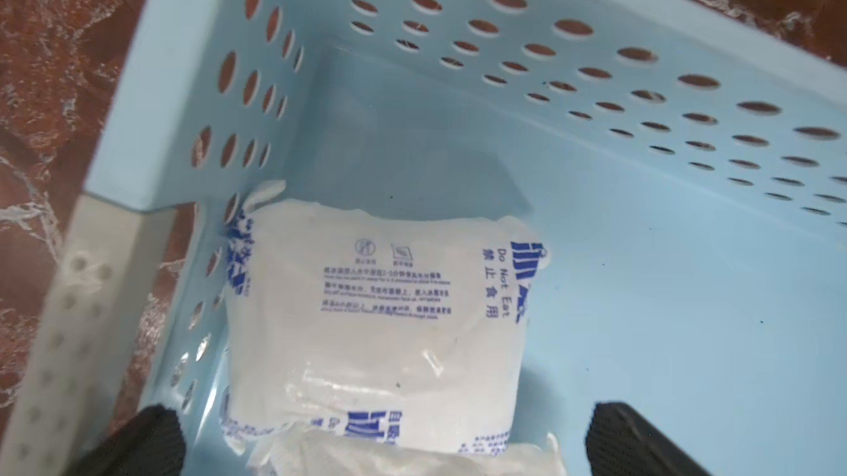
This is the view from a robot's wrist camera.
(1) Compared with the jaws, is the blue basket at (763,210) on the left or the right?
[a] right
[b] left
Solution: a
(2) tcp to the blue basket along the approach axis, how far
[a] 11 centimeters
[b] 8 centimeters
Solution: b
